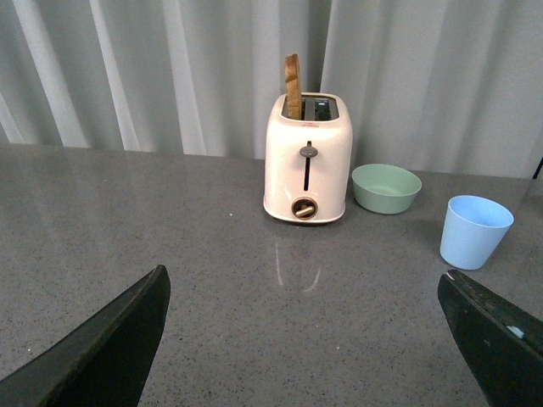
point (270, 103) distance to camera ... 69.0 cm
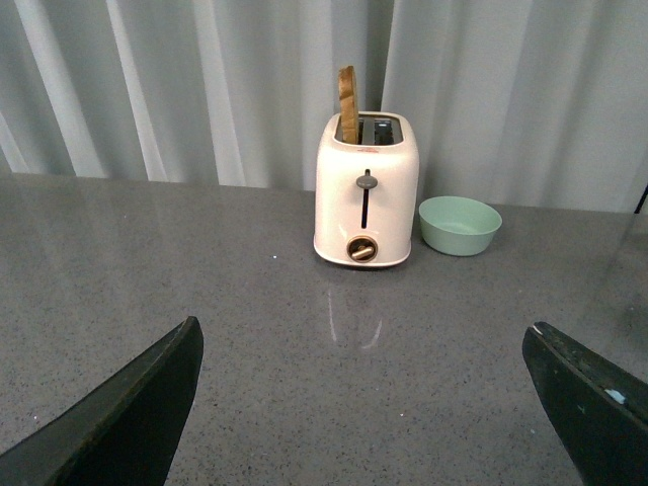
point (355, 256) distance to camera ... 51.2 cm
